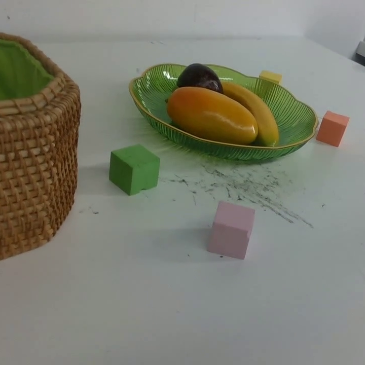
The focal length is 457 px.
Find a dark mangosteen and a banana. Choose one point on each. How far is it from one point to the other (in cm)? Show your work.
Dark mangosteen: at (198, 77), depth: about 60.6 cm
Banana: at (256, 109), depth: about 59.3 cm
Offset across the image: about 8.8 cm
Depth offset = 60.6 - 59.3 = 1.3 cm
Straight-line distance = sqrt(offset across the image^2 + depth offset^2) = sqrt(8.8^2 + 1.3^2) = 8.9 cm
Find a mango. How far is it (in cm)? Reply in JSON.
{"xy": [211, 114], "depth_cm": 54.8}
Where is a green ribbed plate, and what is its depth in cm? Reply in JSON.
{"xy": [295, 118], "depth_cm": 65.6}
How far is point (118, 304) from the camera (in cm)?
34.4
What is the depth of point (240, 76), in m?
0.73
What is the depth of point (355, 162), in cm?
66.0
